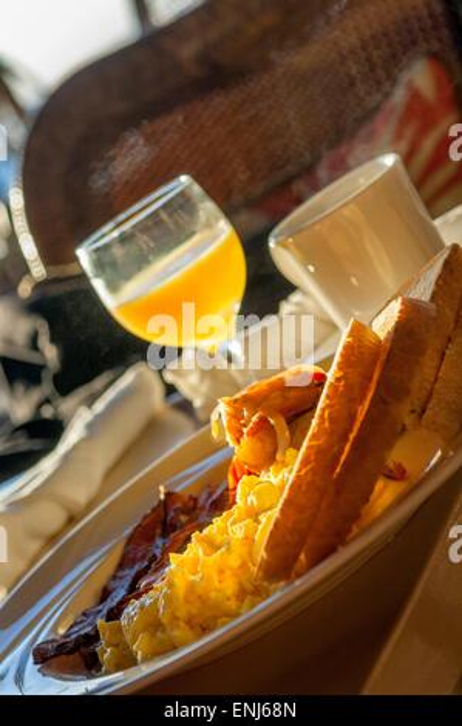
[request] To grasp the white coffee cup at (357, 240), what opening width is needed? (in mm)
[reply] approx. 76 millimetres
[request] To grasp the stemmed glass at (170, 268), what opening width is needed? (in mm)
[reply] approx. 87 millimetres
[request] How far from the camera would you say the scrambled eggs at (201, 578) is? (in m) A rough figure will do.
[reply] approx. 0.52 metres
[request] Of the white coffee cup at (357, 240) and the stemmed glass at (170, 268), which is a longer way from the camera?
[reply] the stemmed glass
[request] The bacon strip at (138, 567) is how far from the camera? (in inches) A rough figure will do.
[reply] approx. 24 inches
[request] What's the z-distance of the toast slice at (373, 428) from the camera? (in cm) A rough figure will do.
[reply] approx. 48 centimetres
